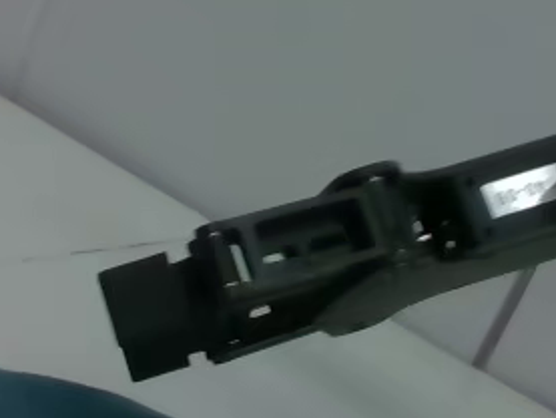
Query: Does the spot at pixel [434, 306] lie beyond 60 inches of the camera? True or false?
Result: false
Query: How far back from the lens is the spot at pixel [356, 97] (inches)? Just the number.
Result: 30.9
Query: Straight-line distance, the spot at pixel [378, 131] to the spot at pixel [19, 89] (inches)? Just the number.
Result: 11.1
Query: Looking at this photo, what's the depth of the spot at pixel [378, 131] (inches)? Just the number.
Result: 30.7
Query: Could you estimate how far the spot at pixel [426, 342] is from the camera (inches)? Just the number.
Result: 29.8
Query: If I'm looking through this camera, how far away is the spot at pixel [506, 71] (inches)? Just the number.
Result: 29.3
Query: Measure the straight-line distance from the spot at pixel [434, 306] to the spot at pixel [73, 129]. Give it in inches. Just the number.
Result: 11.5
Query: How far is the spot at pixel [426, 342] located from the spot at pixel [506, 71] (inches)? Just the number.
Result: 6.7
